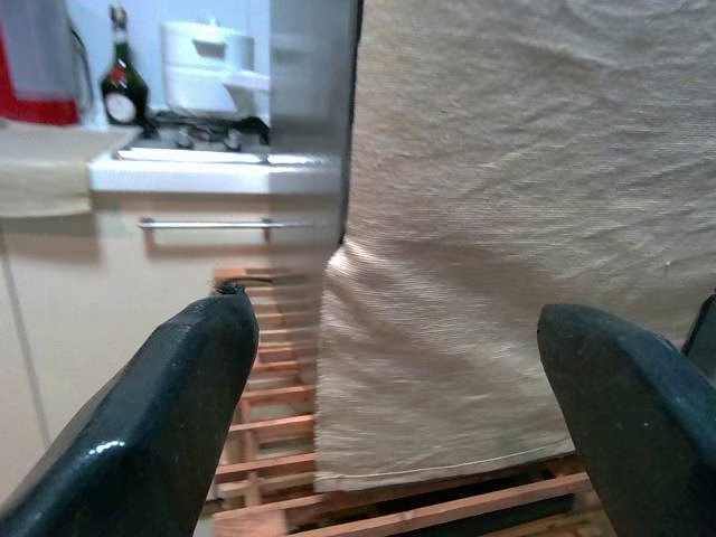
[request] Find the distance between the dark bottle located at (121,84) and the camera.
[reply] Roughly 94.7 cm.
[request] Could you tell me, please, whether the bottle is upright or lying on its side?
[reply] It is upright.
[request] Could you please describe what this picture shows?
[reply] Two dark gripper fingers frame a kitchen scene with a large beige cloth hanging over a wooden slatted structure, and a counter with a stove, a white pot and a dark bottle in the background.
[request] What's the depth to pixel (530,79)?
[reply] Roughly 25.6 cm.
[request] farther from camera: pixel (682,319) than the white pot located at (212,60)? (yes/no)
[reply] No.
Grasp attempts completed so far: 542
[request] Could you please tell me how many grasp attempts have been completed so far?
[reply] So far, 542 grasp attempts have been completed.
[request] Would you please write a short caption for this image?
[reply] A robot gripper faces a hanging beige cloth in a kitchen.
